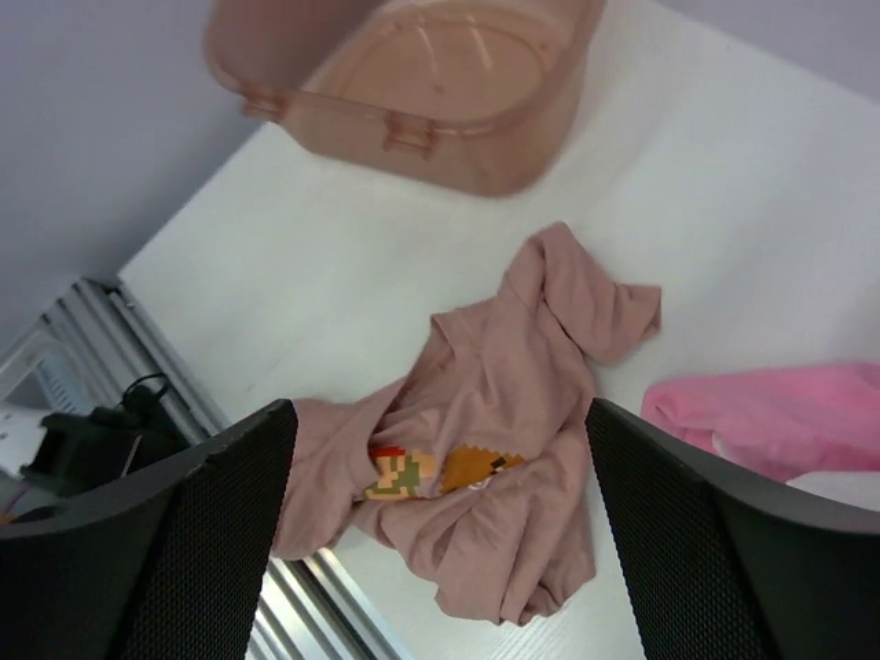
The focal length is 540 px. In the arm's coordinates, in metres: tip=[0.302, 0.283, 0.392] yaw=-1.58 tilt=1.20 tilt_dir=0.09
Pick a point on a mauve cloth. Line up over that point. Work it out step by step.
Mauve cloth: pixel (477, 436)
Going straight down, the gripper lands at: (548, 479)
Offset right in the image ≈ -0.059 m
Offset up in the image ≈ 0.038 m
Image right, in the arm's axes = (cos(yaw), sin(yaw)) = (cos(-1.58), sin(-1.58)) = (-0.009, -1.000)
Image up, in the arm's axes = (-sin(yaw), cos(yaw)) = (1.000, -0.009)
Move = offset right × image right + offset up × image up = -0.059 × (-0.009, -1.000) + 0.038 × (1.000, -0.009) = (0.039, 0.059) m
New position = tip + move = (0.302, 0.283) + (0.039, 0.059) = (0.341, 0.342) m
Length of the move = √(0.039² + 0.059²) = 0.071 m
Lined up already (within 0.02 m)? 0.071 ≥ 0.02, so no
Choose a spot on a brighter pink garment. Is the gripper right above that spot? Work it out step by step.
Brighter pink garment: pixel (784, 422)
Going straight down, the gripper lands at: (548, 479)
Offset right in the image ≈ 0.186 m
Offset up in the image ≈ 0.036 m
Image right, in the arm's axes = (cos(yaw), sin(yaw)) = (cos(-1.58), sin(-1.58)) = (-0.009, -1.000)
Image up, in the arm's axes = (-sin(yaw), cos(yaw)) = (1.000, -0.009)
Move = offset right × image right + offset up × image up = 0.186 × (-0.009, -1.000) + 0.036 × (1.000, -0.009) = (0.034, -0.186) m
New position = tip + move = (0.302, 0.283) + (0.034, -0.186) = (0.336, 0.097) m
Length of the move = √(0.034² + (-0.186)²) = 0.189 m
Lined up (within 0.02 m)? 0.189 ≥ 0.02, so no
